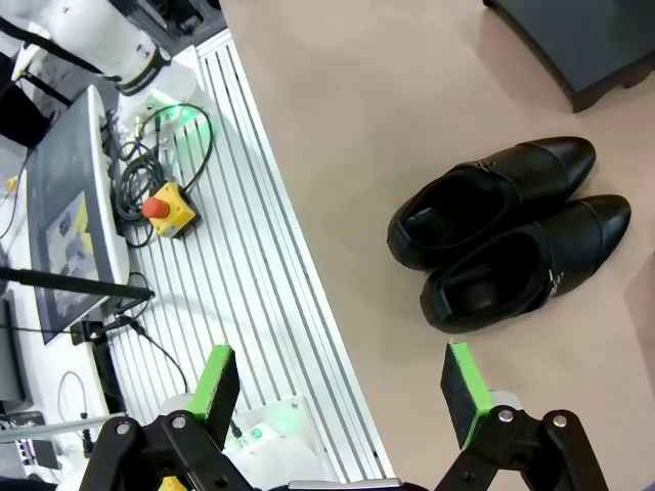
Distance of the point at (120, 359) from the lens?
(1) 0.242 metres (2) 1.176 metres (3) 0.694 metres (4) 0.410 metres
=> (3)
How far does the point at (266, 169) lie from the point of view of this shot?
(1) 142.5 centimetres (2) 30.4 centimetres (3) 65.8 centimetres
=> (3)
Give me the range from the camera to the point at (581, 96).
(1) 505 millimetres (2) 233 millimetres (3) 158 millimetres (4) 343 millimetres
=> (4)
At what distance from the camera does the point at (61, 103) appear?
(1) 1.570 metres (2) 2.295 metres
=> (2)
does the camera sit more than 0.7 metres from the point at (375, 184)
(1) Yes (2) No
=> (2)
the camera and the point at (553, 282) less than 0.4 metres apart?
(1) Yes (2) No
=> (1)
